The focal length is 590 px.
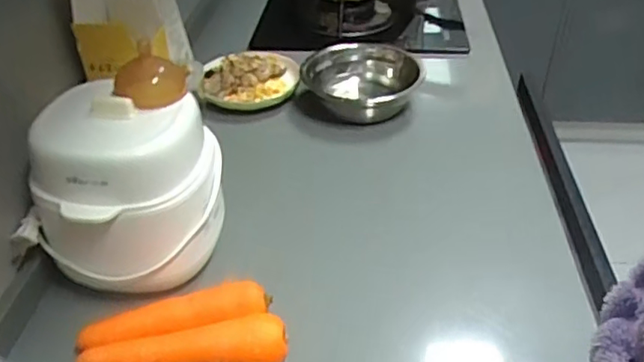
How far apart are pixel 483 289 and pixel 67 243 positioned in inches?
35.34

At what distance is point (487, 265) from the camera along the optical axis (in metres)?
1.243

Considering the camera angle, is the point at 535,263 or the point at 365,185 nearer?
the point at 365,185

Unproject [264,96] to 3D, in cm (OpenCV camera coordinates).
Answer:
(-10.0, -14.8, 102.4)

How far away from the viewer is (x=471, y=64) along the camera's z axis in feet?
4.172

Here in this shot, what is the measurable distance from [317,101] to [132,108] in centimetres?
47.1

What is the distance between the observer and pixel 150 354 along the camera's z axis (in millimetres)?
567

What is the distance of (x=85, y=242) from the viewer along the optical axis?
0.644 meters

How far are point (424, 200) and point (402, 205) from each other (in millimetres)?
45

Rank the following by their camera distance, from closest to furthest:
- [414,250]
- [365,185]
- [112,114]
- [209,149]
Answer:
[112,114]
[209,149]
[365,185]
[414,250]

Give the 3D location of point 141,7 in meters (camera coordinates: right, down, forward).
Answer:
(-0.238, -0.228, 0.777)

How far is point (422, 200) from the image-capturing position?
1117 millimetres

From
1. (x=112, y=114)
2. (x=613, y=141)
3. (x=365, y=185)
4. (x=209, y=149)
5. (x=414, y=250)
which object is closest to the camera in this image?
(x=112, y=114)

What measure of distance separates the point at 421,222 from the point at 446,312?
0.261m

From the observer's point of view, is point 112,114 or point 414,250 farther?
point 414,250

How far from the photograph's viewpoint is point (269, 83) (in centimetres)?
106.2

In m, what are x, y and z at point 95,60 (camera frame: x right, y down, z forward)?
(-0.284, -0.151, 0.738)

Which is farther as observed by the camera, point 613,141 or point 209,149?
point 613,141

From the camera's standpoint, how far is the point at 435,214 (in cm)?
114.2

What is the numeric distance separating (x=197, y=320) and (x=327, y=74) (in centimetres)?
56.2

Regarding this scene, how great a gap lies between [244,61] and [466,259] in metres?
0.608

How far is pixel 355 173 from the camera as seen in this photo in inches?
40.35

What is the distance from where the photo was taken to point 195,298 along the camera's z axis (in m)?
0.591
